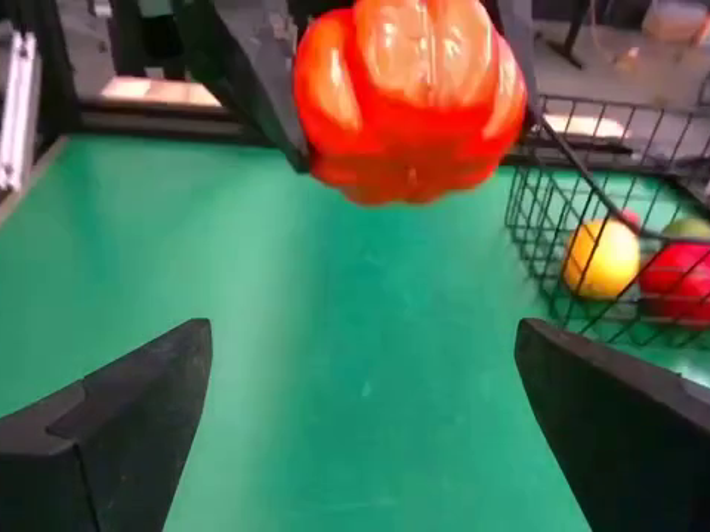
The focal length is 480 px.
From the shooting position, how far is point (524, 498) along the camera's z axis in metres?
0.28

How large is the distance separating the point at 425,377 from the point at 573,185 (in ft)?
1.23

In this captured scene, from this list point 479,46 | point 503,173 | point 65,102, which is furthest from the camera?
point 503,173

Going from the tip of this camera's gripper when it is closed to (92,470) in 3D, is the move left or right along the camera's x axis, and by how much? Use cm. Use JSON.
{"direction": "left", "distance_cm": 3.9}

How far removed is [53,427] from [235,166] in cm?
50.2

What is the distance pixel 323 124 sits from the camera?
14.9cm

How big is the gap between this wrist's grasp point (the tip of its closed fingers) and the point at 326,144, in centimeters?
7.1

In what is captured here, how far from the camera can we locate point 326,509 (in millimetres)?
259

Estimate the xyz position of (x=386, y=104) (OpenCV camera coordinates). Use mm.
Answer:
(9, -47, 140)

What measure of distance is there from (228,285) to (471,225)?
0.825 ft

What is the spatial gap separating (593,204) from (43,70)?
61.1 cm

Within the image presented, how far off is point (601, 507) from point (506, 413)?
255 mm

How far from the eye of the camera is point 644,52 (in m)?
4.16

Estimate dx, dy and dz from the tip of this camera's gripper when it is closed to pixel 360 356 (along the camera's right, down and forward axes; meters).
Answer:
(-0.002, 0.046, 0.235)

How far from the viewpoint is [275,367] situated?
0.33m

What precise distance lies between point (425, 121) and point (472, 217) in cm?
37.8

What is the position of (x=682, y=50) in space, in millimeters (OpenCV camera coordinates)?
(2827, -1860, 4282)

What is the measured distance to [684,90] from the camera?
3.48 meters

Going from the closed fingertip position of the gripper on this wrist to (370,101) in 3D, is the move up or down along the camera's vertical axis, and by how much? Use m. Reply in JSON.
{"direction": "up", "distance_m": 0.067}

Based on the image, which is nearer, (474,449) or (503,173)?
(474,449)

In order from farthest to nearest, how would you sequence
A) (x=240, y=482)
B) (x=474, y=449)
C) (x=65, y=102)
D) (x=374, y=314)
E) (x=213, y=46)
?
(x=65, y=102), (x=374, y=314), (x=474, y=449), (x=240, y=482), (x=213, y=46)

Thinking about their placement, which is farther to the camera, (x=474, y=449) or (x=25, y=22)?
(x=25, y=22)

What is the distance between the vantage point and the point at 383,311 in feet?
1.26

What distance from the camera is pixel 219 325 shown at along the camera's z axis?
350 mm

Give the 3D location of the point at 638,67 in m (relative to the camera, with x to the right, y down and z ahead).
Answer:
(2.181, -1.535, 3.808)

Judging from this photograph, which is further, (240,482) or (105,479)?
(240,482)

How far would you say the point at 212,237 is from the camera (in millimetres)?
432
